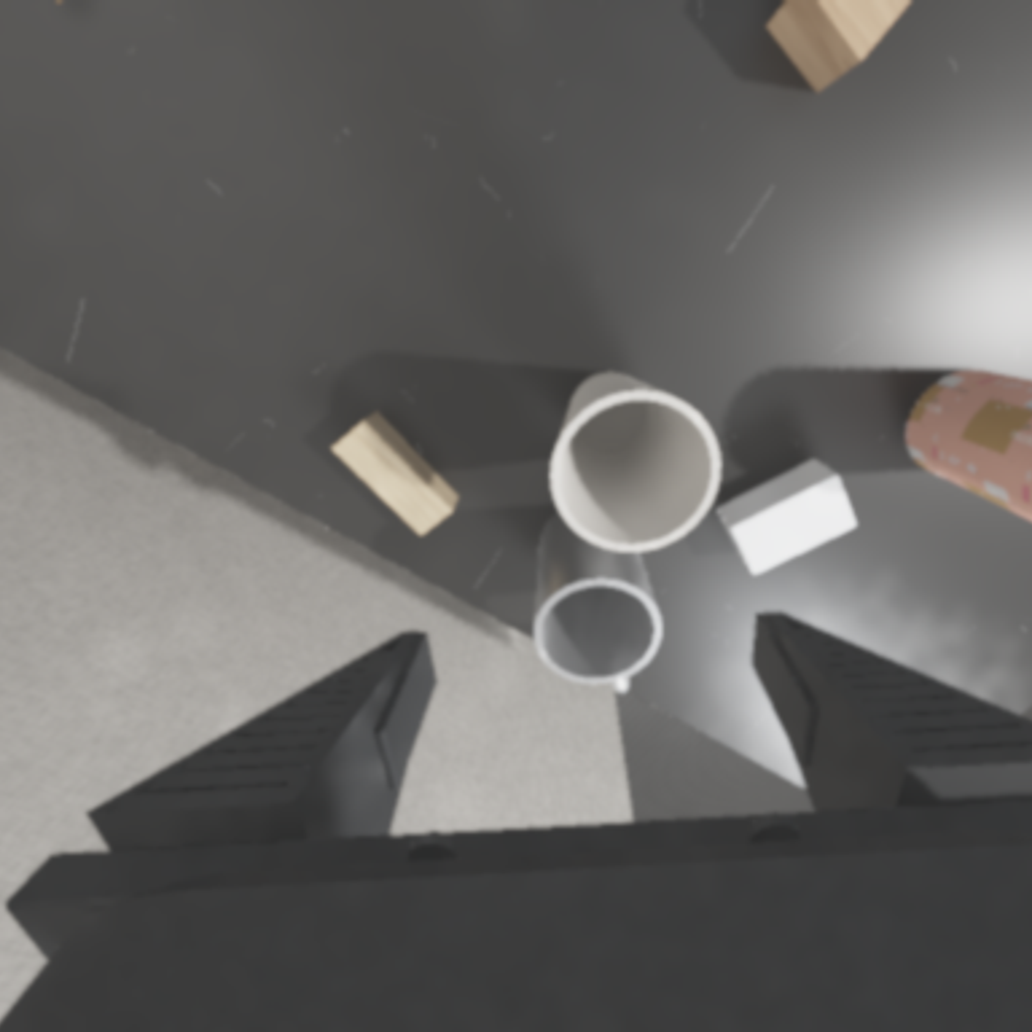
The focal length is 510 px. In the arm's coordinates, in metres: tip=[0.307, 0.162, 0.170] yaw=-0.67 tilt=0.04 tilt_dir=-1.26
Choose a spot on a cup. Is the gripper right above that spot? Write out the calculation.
Cup: pixel (632, 466)
Spot straight below the gripper: (569, 427)
Offset right in the image: about 0.034 m
Offset up in the image: about -0.032 m
Image right, in the arm's axes = (cos(yaw), sin(yaw)) = (cos(-0.67), sin(-0.67)) = (0.784, -0.621)
Image up, in the arm's axes = (-sin(yaw), cos(yaw)) = (0.621, 0.784)
Move = offset right * image right + offset up * image up = 0.034 * (0.784, -0.621) + (-0.032) * (0.621, 0.784) = (0.007, -0.046) m
New position = tip + move = (0.307, 0.162) + (0.007, -0.046) = (0.314, 0.116) m
Length of the move = sqrt(0.007^2 + (-0.046)^2) = 0.047 m
Lined up (within 0.02 m)? 0.047 >= 0.02, so no
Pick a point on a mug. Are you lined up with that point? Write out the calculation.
Mug: pixel (592, 616)
Spot straight below the gripper: (569, 427)
Offset right in the image: about 0.007 m
Offset up in the image: about -0.130 m
Image right, in the arm's axes = (cos(yaw), sin(yaw)) = (cos(-0.67), sin(-0.67)) = (0.784, -0.621)
Image up, in the arm's axes = (-sin(yaw), cos(yaw)) = (0.621, 0.784)
Move = offset right * image right + offset up * image up = 0.007 * (0.784, -0.621) + (-0.130) * (0.621, 0.784) = (-0.075, -0.106) m
New position = tip + move = (0.307, 0.162) + (-0.075, -0.106) = (0.232, 0.056) m
Length of the move = sqrt((-0.075)^2 + (-0.106)^2) = 0.130 m
Lined up (within 0.02 m)? 0.130 >= 0.02, so no
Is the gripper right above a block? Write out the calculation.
Block: pixel (396, 474)
Spot straight below the gripper: (569, 427)
Offset right in the image: about -0.104 m
Offset up in the image: about -0.031 m
Image right, in the arm's axes = (cos(yaw), sin(yaw)) = (cos(-0.67), sin(-0.67)) = (0.784, -0.621)
Image up, in the arm's axes = (-sin(yaw), cos(yaw)) = (0.621, 0.784)
Move = offset right * image right + offset up * image up = -0.104 * (0.784, -0.621) + (-0.031) * (0.621, 0.784) = (-0.101, 0.040) m
New position = tip + move = (0.307, 0.162) + (-0.101, 0.040) = (0.206, 0.202) m
Length of the move = sqrt((-0.101)^2 + 0.040^2) = 0.109 m
Lined up (within 0.02 m)? 0.109 >= 0.02, so no
